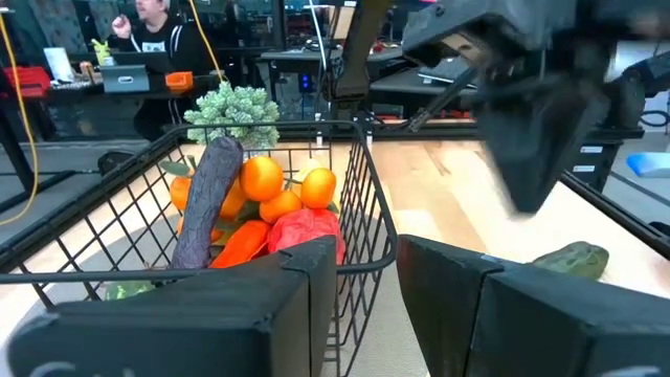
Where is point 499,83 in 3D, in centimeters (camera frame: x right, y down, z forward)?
(9.1, -6.1, 18.9)

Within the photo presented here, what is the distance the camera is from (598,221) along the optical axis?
447mm

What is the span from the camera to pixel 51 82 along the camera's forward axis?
222.2cm

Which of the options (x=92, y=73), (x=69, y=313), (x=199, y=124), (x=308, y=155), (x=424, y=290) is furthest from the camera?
(x=92, y=73)

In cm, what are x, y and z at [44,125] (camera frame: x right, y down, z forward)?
(-296.9, -67.3, 339.0)

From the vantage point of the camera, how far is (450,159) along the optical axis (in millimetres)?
623

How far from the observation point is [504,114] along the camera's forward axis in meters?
0.193

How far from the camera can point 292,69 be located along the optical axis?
1.128 metres

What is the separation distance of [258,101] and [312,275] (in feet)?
1.664

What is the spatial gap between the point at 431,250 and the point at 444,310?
0.045 ft

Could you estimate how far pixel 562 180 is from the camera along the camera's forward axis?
1.842ft

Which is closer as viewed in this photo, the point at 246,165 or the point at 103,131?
the point at 246,165

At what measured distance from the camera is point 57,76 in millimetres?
2295

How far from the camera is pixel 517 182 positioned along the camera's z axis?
0.192m

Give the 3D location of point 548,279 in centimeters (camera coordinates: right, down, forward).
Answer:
(3.7, 1.5, 5.9)

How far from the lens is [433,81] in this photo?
93.9cm

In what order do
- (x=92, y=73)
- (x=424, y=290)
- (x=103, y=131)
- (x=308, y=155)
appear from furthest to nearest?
(x=103, y=131)
(x=92, y=73)
(x=308, y=155)
(x=424, y=290)

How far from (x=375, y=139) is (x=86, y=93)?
6.899 feet

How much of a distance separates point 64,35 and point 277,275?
3.849 meters

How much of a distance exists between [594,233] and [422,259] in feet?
1.473

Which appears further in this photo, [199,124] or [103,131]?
[103,131]

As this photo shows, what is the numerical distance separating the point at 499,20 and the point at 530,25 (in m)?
0.017

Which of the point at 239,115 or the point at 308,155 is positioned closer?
the point at 239,115
